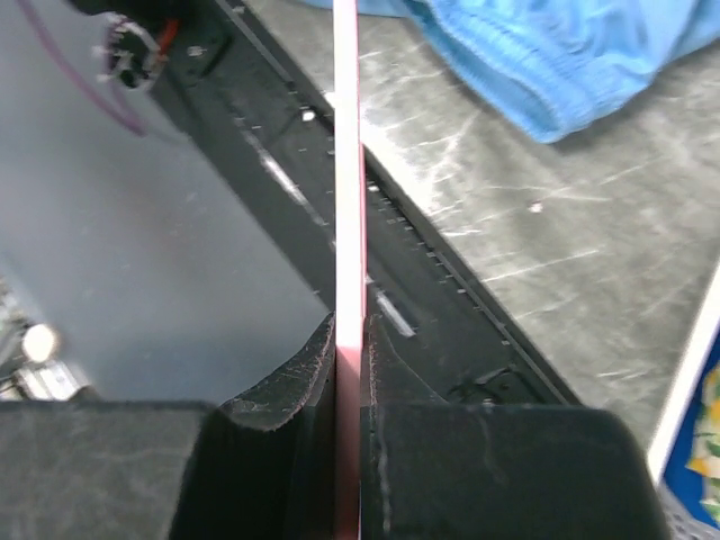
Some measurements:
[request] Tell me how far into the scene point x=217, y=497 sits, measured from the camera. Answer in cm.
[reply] ~4 cm
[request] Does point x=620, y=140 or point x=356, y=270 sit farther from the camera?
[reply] Point x=620, y=140
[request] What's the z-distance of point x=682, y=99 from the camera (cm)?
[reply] ~31 cm
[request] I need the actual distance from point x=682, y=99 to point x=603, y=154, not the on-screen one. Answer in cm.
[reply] ~6 cm
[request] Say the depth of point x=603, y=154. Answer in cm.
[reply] ~33 cm
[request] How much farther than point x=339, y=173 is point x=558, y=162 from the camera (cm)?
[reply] ~22 cm
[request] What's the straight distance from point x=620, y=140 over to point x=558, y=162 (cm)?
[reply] ~5 cm
